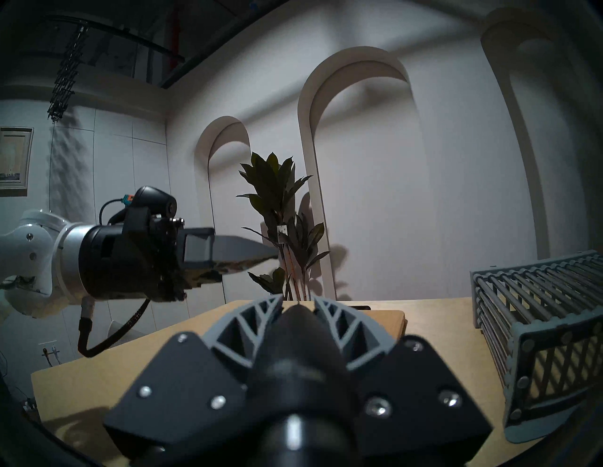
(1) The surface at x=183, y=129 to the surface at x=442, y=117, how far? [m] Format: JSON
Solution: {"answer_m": 2.437}
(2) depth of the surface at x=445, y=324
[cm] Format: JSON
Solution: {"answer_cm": 34.5}
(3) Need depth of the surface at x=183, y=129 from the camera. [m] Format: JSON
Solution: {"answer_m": 2.365}
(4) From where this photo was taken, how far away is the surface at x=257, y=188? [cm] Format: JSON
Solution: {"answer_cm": 150.2}
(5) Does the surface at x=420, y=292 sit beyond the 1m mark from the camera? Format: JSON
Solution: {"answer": true}
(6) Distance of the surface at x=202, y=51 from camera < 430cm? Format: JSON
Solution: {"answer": true}
